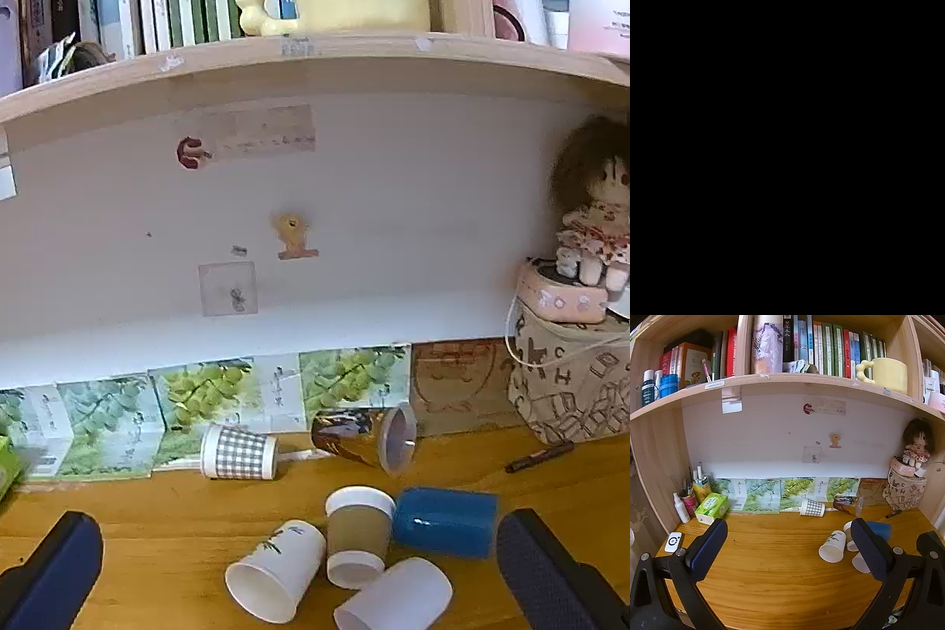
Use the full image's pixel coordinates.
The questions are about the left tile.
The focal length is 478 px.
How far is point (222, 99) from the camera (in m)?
0.500
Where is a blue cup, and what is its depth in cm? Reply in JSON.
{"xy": [445, 521], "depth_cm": 44.0}
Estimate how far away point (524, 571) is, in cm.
9.4
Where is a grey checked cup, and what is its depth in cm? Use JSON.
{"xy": [236, 449], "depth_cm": 57.0}
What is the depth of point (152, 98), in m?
0.492
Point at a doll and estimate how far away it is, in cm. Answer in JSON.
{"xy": [607, 231], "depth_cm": 48.8}
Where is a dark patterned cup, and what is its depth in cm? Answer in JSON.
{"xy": [365, 434], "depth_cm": 56.1}
